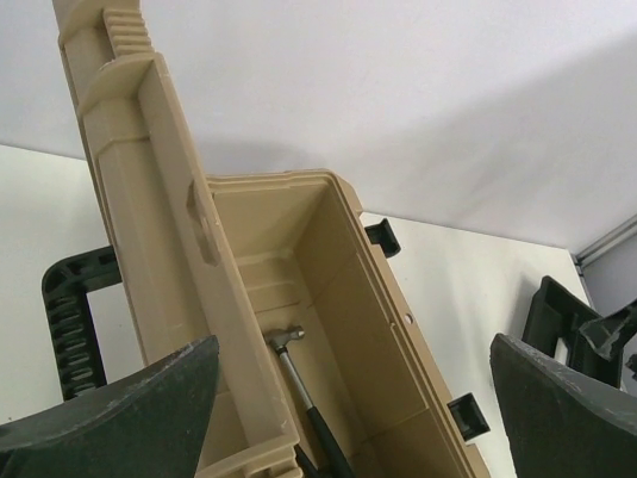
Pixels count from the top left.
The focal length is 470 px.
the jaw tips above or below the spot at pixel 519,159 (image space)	below
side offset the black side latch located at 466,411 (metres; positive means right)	+0.127
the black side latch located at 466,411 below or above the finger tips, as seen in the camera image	below
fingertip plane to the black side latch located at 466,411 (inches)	6.1
